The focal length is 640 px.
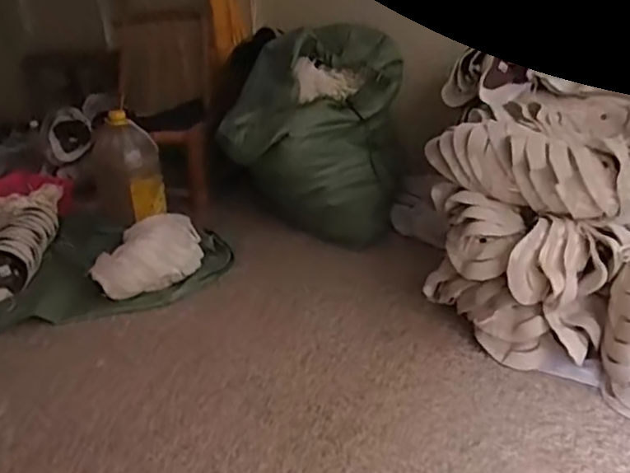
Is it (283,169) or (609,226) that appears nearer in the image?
(609,226)

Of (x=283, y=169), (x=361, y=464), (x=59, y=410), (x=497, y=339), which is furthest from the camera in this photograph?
(x=283, y=169)

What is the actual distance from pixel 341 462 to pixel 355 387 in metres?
0.20

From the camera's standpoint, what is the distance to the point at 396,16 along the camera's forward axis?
91.49 inches

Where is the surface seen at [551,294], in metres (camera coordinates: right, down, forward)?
(0.463, 0.114, 1.255)

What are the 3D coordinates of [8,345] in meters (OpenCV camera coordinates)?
(-0.647, 0.230, 1.354)

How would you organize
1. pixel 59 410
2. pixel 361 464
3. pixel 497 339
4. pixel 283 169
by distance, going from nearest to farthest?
pixel 361 464 → pixel 59 410 → pixel 497 339 → pixel 283 169

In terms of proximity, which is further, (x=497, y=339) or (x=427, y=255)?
(x=427, y=255)

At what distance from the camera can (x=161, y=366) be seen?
1.31 m

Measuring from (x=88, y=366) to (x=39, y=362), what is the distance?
0.10 meters

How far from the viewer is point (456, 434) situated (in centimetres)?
113.9

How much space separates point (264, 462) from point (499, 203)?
70.7cm

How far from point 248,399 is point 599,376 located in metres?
0.68

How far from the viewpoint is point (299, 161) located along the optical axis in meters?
1.70

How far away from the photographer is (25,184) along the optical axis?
191.7 cm

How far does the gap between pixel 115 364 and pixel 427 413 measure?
25.23 inches

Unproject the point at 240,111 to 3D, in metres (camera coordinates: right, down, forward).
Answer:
(-0.197, -0.331, 1.701)

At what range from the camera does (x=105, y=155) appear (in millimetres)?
1655

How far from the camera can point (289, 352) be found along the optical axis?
1.37 meters

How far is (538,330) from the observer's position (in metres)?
1.30

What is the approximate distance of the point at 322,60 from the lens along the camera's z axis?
1.89 meters

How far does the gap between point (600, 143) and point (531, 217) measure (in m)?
0.20
